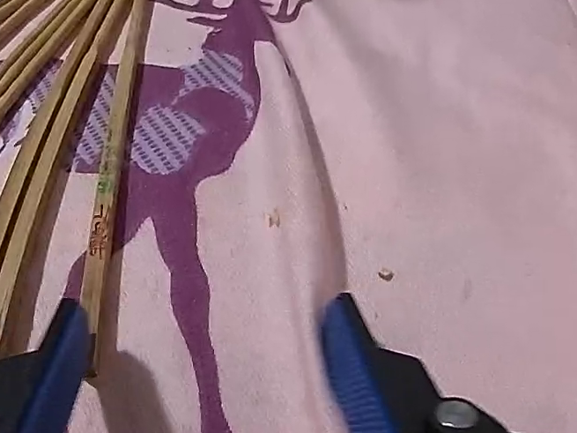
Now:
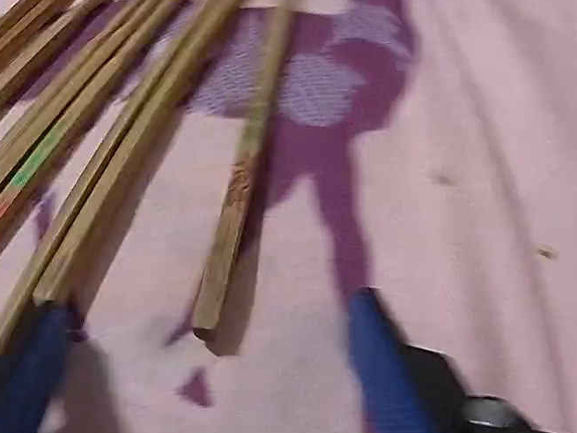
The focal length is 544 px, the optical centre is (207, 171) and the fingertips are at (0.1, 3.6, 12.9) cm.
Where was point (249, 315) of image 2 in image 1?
[114, 348]
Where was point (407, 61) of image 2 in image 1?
[252, 107]
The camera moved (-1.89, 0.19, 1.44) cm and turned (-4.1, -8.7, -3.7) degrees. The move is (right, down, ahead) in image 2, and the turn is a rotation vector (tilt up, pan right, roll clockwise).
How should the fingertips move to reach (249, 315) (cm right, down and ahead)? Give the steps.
In image 1: (114, 348)
Lens distortion: too large to triangulate
Estimated depth ≈ 12.0 cm
Right of the camera = (x - centre x) · depth / focal length = (249 - 207) · 12.0 / 544 = 0.9 cm
Down from the camera = (y - centre y) · depth / focal length = (315 - 171) · 12.0 / 544 = 3.2 cm
From the fingertips = (right, down, depth) - fingertips = (0.9, 3.2, 12.0) - (0.1, 3.6, 12.9) = (0.8, -0.4, -0.9) cm
Is that point where the fingertips would close? yes
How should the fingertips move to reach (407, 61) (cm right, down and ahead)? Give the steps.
In image 1: (252, 107)
Lens distortion: too large to triangulate
Estimated depth ≈ 16.4 cm
Right of the camera ≈ 6.4 cm
Down from the camera ≈ -3.5 cm
From the fingertips = (right, down, depth) - fingertips = (6.4, -3.5, 16.4) - (0.1, 3.6, 12.9) = (6.3, -7.1, 3.5) cm
Is that point where the fingertips would close? no
